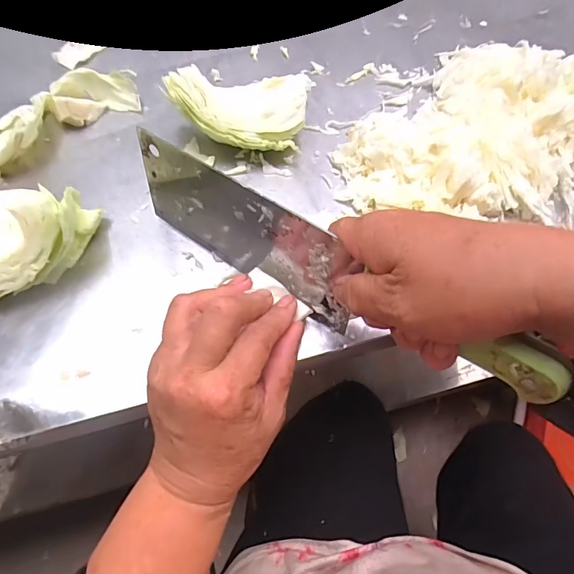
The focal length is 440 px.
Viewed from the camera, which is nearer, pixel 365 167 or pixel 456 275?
pixel 456 275

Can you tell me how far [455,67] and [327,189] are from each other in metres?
0.18

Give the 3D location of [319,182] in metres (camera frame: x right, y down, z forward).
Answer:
(0.028, -0.090, 0.381)

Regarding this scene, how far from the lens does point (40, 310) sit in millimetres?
319

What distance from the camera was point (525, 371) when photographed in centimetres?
21.0

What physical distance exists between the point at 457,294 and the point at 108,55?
48.1 centimetres

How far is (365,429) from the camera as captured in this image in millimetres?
607

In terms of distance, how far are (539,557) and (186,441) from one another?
44.8 cm

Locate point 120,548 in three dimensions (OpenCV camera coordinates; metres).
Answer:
(-0.093, 0.146, 0.248)

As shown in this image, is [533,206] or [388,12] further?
[388,12]

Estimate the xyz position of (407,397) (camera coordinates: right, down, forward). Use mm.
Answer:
(241, 220, 887)

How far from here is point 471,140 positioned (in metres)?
0.36

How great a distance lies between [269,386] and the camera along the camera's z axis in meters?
0.27

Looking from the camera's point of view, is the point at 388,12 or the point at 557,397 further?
the point at 388,12

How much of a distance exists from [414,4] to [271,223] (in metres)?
0.41

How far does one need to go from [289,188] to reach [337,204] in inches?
1.74

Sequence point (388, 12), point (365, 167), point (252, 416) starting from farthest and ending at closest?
point (388, 12), point (365, 167), point (252, 416)

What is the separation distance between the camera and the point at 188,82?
1.190 ft

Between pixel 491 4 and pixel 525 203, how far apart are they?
32.0cm

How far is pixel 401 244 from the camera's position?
0.20 meters

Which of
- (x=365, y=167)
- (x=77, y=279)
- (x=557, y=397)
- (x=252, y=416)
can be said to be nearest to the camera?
(x=557, y=397)

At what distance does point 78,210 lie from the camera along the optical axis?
33.8cm

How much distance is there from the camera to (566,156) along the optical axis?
1.182 feet
